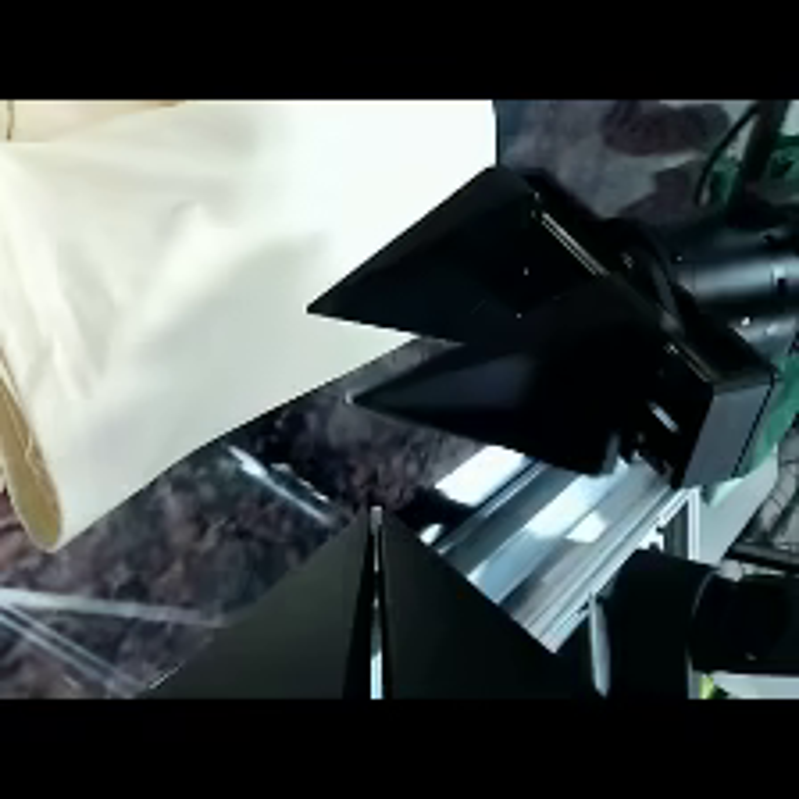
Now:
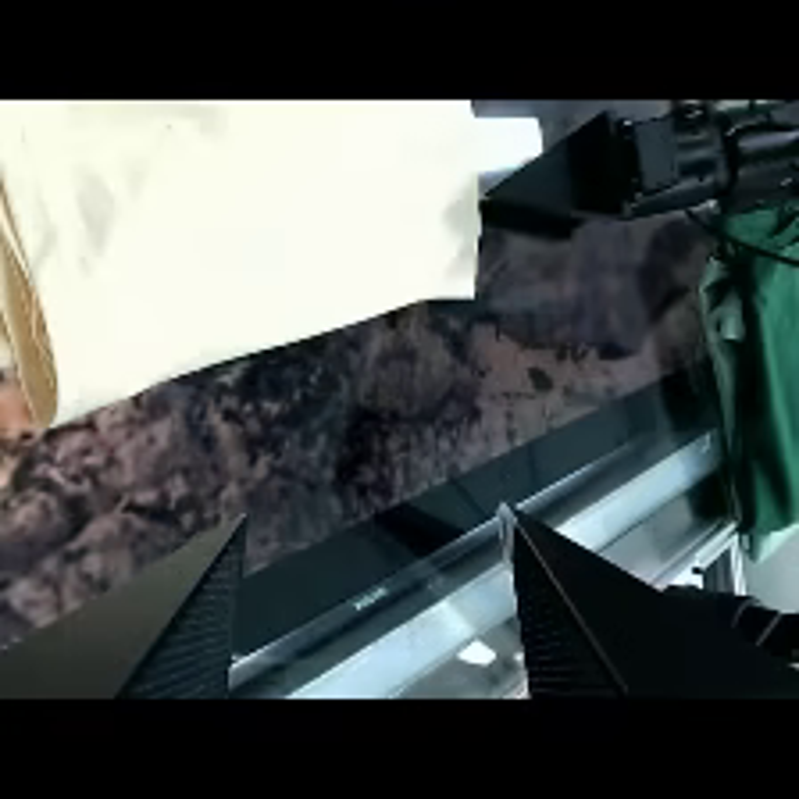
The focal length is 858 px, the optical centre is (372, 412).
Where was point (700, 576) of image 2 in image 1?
[662, 534]
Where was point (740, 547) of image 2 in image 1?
[697, 498]
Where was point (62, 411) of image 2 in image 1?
[64, 530]
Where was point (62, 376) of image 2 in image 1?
[62, 492]
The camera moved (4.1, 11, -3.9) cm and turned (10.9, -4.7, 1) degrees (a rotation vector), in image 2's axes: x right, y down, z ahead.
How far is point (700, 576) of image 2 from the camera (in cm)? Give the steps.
Match in image 1: (662, 534)
Lens distortion: small
Corrected for the turn = (662, 534) rotated by (-10.9, 4.7, -1) degrees = (763, 708)
Parallax in y = 708 - 576 = 132 px
Pixels from centre = 708 - 412 = 296 px
Depth = (focal length * move down - pixels from centre * move ahead) / parallax = (858 * 11 - 296 * (-3.9)) / 132 = (9438 - (-1154.4)) / 132 = 10592.4 / 132 = 80.2 cm
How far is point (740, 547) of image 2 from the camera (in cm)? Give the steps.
Match in image 1: (697, 498)
Lens distortion: small
Corrected for the turn = (697, 498) rotated by (-10.9, 4.7, -1) degrees = (798, 668)
Parallax in y = 668 - 547 = 121 px
Pixels from centre = 668 - 412 = 256 px
Depth = (focal length * move down - pixels from centre * move ahead) / parallax = (858 * 11 - 256 * (-3.9)) / 121 = (9438 - (-998.4)) / 121 = 10436.4 / 121 = 86.3 cm
